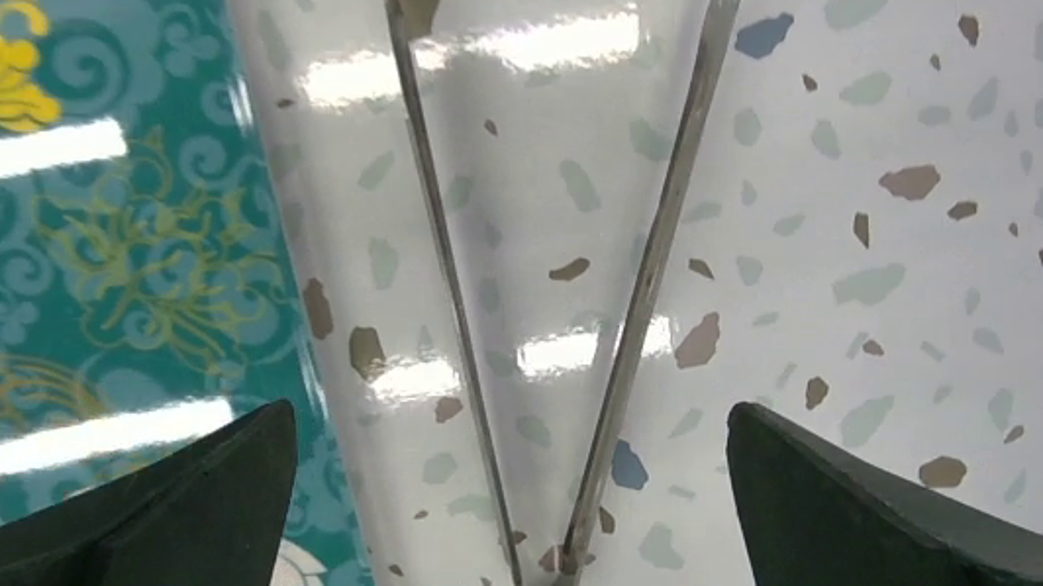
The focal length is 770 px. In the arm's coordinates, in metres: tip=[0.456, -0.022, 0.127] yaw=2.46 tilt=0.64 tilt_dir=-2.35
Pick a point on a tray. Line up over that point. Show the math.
Tray: at (91, 302)
Spot straight below the gripper: (489, 300)
Gap right in the picture: about -0.130 m
Gap up in the picture: about 0.003 m
Picture right, in the arm's axes = (cos(yaw), sin(yaw)) = (cos(2.46), sin(2.46)) = (-0.777, 0.630)
Picture up, in the arm's axes = (-sin(yaw), cos(yaw)) = (-0.630, -0.777)
Move = gap right * picture right + gap up * picture up = -0.130 * (-0.777, 0.630) + 0.003 * (-0.630, -0.777) = (0.099, -0.084) m
Goal = tip + move = (0.456, -0.022) + (0.099, -0.084) = (0.555, -0.106) m
Length of the move = sqrt(0.099^2 + (-0.084)^2) = 0.130 m
Lined up before the move (within 0.02 m)? 0.130 >= 0.02, so no
